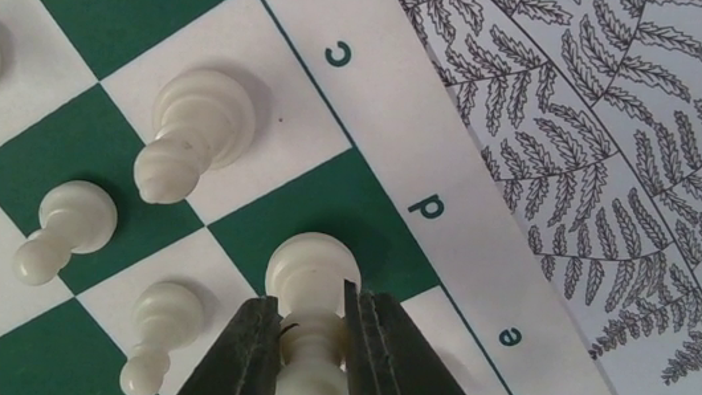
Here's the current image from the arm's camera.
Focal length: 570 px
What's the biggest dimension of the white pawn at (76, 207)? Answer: 0.9 inches
